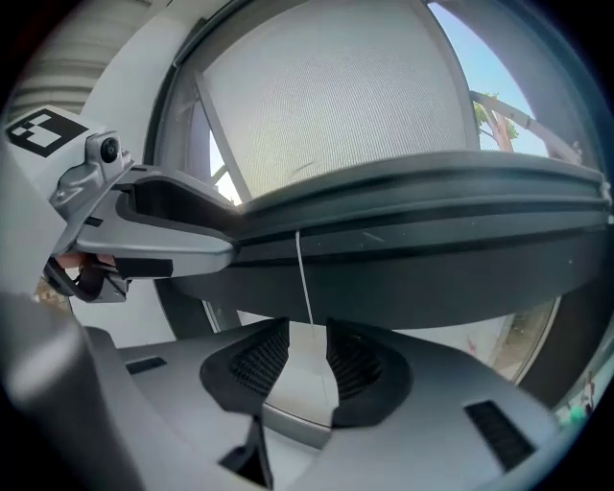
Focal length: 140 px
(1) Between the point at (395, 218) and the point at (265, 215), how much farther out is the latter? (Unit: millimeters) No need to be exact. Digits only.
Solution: 38
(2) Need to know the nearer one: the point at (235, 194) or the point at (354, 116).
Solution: point at (354, 116)
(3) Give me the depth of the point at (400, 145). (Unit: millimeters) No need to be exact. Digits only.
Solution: 298
